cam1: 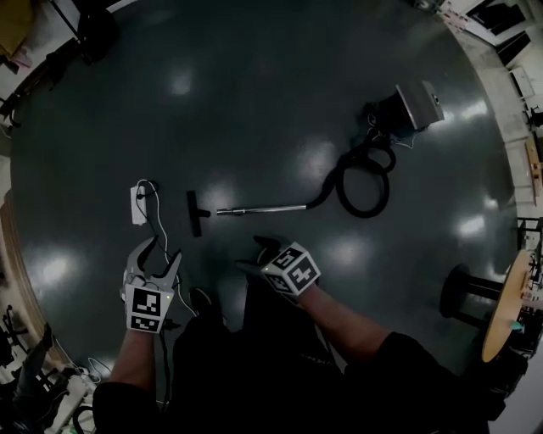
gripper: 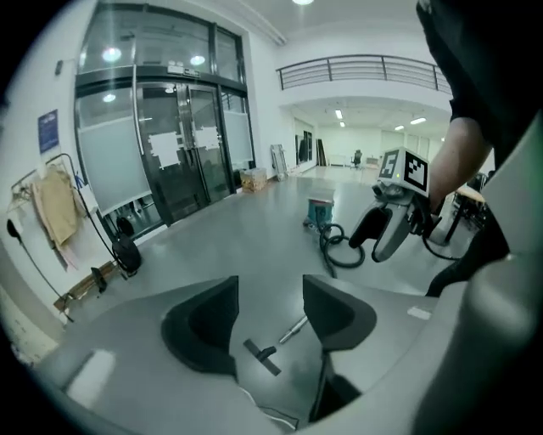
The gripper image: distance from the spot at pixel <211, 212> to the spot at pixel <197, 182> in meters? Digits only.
0.64
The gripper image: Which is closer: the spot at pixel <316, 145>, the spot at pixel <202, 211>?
spot at pixel <202, 211>
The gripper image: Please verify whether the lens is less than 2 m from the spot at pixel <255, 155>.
no
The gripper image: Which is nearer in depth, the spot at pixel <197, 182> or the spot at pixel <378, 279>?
spot at pixel <378, 279>
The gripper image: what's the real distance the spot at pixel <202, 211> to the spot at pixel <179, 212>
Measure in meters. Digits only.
0.42
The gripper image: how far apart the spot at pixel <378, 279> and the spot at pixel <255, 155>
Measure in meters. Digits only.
3.39
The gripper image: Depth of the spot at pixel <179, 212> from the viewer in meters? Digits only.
1.96
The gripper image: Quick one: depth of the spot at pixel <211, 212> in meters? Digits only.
2.17
